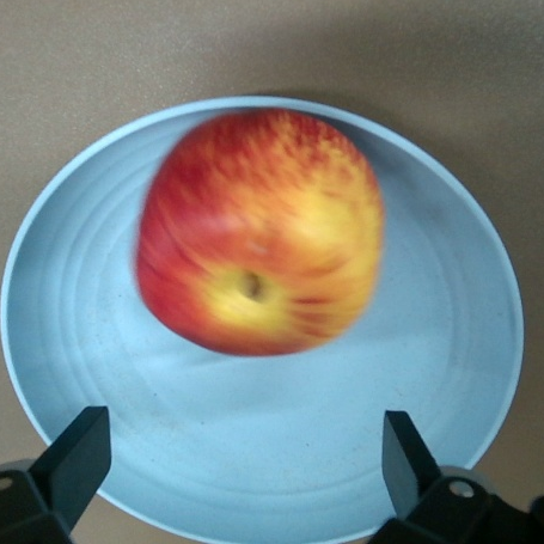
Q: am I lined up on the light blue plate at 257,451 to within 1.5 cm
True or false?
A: false
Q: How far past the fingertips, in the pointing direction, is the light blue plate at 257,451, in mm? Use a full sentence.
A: Ignoring sideways offset, the light blue plate at 257,451 is ahead of the fingertips along the gripper's axis by 51 mm.
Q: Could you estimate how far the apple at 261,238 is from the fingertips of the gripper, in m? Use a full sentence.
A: Distance from the claw tips to the apple at 261,238 is estimated at 0.086 m.
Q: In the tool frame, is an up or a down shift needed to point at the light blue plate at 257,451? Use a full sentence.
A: In the end effector's frame, the vertical direction toward the light blue plate at 257,451 is down.
